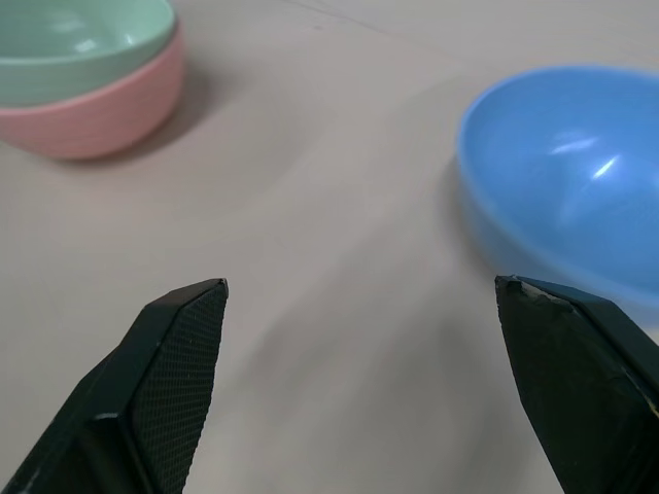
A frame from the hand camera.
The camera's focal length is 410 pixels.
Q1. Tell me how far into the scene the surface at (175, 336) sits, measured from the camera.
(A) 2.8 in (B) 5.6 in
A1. (A) 2.8 in

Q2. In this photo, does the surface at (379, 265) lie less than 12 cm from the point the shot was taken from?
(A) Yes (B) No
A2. (B) No

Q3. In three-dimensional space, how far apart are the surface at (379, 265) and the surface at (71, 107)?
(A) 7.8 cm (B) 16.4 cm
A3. (B) 16.4 cm

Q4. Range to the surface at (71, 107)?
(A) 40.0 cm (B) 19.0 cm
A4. (B) 19.0 cm

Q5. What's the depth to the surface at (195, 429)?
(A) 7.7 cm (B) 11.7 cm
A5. (A) 7.7 cm

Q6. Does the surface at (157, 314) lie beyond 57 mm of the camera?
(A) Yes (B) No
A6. (A) Yes

